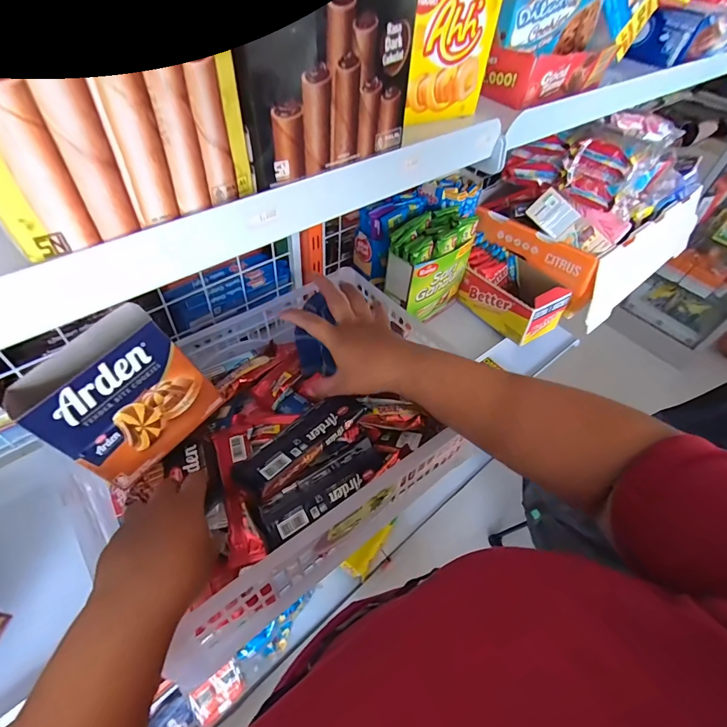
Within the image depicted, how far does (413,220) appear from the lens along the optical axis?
25.72 inches

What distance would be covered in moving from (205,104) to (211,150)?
0.75 inches

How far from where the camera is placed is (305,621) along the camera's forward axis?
1.04 meters

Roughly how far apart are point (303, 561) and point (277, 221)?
33.3 centimetres

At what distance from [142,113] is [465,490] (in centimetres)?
141.3

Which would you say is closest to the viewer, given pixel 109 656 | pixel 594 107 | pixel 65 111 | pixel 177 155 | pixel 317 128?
pixel 65 111

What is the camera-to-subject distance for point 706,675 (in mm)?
159

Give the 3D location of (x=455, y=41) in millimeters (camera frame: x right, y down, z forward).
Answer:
(70, -245, 298)

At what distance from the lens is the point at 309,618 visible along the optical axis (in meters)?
1.05

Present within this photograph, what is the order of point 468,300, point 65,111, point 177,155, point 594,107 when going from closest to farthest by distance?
point 65,111 → point 177,155 → point 594,107 → point 468,300

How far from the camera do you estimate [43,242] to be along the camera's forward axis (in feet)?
0.53

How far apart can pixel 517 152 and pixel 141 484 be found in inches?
31.12

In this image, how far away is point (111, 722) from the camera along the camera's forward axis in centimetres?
23.0

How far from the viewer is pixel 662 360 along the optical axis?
2.08 m

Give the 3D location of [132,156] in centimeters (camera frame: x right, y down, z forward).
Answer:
(-9.6, -8.6, 16.3)

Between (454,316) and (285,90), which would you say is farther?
(454,316)

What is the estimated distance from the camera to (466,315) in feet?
2.60

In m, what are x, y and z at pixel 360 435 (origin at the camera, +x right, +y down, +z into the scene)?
(-0.004, 0.092, 0.503)

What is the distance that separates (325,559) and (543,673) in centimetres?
27.8

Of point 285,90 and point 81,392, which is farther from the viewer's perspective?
point 81,392

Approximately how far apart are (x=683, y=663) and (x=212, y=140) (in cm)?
31.1

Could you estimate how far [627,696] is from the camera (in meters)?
0.17

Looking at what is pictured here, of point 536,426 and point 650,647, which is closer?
point 650,647
